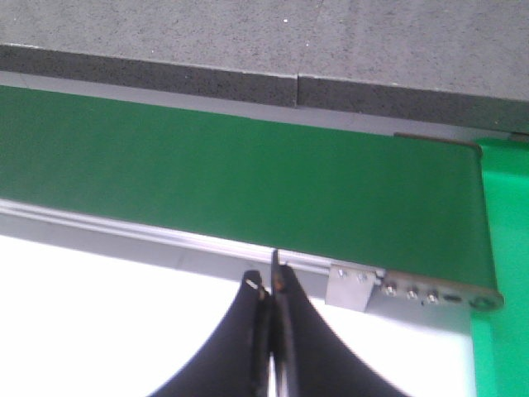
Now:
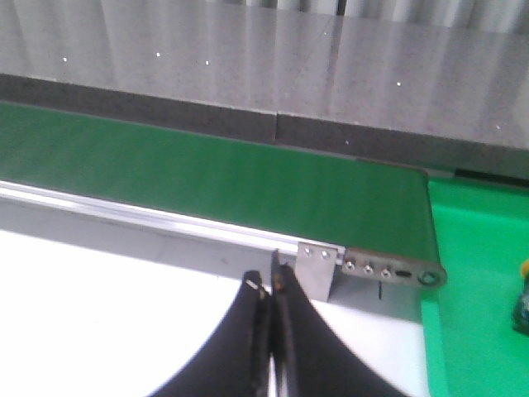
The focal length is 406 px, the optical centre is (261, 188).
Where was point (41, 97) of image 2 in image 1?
[26, 66]
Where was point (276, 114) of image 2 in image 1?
[296, 77]
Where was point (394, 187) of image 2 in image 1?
[441, 174]
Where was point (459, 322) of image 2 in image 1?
[509, 330]
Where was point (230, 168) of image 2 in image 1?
[246, 160]
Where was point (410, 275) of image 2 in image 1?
[460, 300]
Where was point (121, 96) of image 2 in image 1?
[114, 63]
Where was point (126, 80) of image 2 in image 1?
[117, 39]
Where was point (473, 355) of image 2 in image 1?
[523, 370]
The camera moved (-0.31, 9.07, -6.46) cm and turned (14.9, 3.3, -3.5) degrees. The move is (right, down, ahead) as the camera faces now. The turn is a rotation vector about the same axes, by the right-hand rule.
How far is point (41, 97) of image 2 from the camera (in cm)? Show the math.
In image 1: (26, 66)
Lens distortion: small
Corrected for the turn = (26, 66) rotated by (-14.9, -3.3, 3.5) degrees = (11, 158)
Parallax in y = 158 − 97 = 61 px
Pixels from centre = 158 − 188 = -30 px
Depth = (focal length × move down − pixels from centre × move ahead) ÷ parallax = (406 × 9.07 − (-30) × (-6.46)) ÷ 61 = (3682.42 − 193.8) ÷ 61 = 3488.62 ÷ 61 = 57.2 cm
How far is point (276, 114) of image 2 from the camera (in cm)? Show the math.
In image 1: (296, 77)
Lens distortion: small
Corrected for the turn = (296, 77) rotated by (-14.9, -3.3, 3.5) degrees = (275, 187)
Parallax in y = 187 − 114 = 73 px
Pixels from centre = 187 − 188 = -1 px
Depth = (focal length × move down − pixels from centre × move ahead) ÷ parallax = (406 × 9.07 − (-1) × (-6.46)) ÷ 73 = (3682.42 − 6.46) ÷ 73 = 3675.96 ÷ 73 = 50.4 cm
